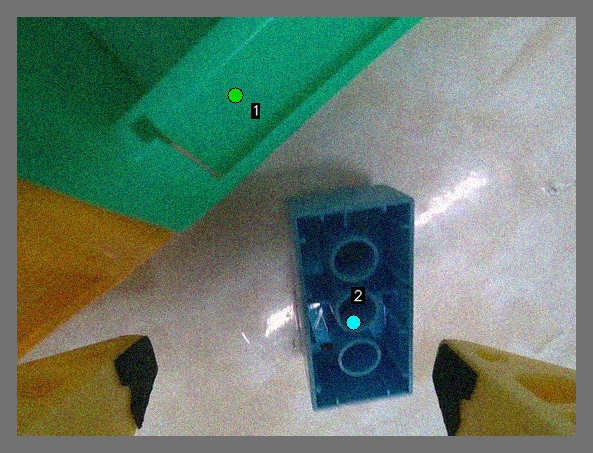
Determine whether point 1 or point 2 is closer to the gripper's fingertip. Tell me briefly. The fingertips lie closer to one of point 1 and point 2: point 2.
